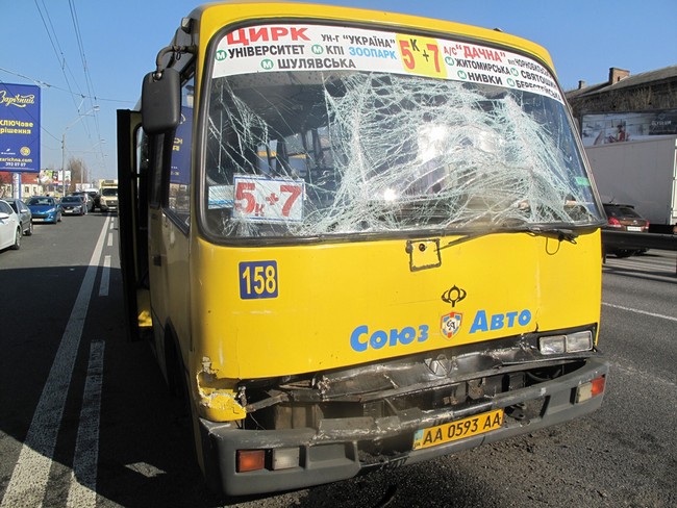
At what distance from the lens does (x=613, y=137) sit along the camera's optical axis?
1554 inches

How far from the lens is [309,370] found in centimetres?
248

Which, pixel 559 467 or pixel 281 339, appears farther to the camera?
pixel 559 467

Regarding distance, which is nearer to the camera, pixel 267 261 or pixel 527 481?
pixel 267 261

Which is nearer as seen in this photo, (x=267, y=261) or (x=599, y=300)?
(x=267, y=261)

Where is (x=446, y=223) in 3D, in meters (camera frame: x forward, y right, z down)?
(2.82, 0.57, -0.16)

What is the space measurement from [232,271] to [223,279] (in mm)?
54

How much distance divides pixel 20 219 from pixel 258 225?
62.8ft

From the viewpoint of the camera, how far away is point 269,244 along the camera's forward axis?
7.93 feet

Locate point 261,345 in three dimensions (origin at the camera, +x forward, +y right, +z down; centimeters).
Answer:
(240, -34, 41)

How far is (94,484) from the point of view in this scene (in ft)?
10.5

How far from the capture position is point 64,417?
417cm

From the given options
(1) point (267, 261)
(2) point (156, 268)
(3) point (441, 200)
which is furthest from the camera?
(2) point (156, 268)

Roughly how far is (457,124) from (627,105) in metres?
48.9

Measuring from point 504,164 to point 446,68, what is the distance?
642 mm

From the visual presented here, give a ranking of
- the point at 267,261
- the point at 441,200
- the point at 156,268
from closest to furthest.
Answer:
the point at 267,261, the point at 441,200, the point at 156,268

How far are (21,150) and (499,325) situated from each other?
37186 millimetres

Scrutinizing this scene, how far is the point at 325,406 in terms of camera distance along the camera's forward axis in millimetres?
2562

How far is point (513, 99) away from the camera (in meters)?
3.22

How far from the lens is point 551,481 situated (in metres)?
3.14

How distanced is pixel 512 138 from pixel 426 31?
797mm

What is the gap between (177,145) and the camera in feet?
10.4

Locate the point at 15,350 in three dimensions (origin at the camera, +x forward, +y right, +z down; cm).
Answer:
(587, -354, 105)
